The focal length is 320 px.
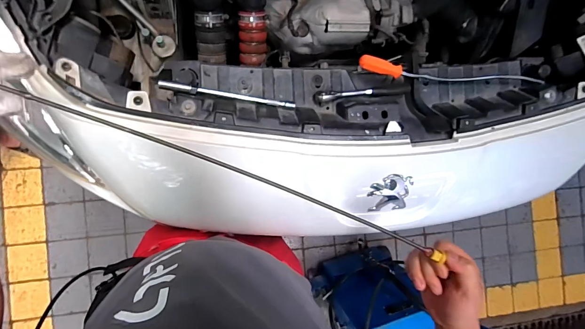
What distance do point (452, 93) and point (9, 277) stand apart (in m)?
1.699

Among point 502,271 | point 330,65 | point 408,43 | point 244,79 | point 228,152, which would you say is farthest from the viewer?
point 502,271

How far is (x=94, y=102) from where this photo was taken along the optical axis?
0.534m

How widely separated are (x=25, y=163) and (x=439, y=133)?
4.998 ft

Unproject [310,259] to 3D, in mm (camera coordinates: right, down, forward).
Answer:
(84, 440, 1462)

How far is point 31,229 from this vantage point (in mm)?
1288

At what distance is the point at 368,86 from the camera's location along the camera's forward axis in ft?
2.175

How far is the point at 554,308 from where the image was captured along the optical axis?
5.365 feet

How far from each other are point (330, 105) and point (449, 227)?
4.025 feet

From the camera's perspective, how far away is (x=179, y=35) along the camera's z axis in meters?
0.869

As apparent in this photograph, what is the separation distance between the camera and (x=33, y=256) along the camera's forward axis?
1.290 metres

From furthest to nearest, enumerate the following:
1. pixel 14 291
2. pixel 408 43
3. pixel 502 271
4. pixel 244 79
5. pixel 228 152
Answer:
pixel 502 271, pixel 14 291, pixel 408 43, pixel 244 79, pixel 228 152

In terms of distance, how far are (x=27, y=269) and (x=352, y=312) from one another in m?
1.301

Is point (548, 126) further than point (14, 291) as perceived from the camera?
No

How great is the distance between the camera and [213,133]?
0.550 metres

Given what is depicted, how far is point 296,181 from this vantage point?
1.946ft

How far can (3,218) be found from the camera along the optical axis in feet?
4.155

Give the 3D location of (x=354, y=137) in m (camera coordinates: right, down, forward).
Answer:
(0.114, -0.050, 0.578)

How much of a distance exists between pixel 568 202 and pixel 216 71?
1.978m

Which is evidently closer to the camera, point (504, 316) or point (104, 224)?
point (104, 224)

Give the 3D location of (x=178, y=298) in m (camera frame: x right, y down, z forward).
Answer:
(-0.117, 0.137, 0.322)

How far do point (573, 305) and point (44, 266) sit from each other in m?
2.528

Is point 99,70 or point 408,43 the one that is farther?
point 408,43
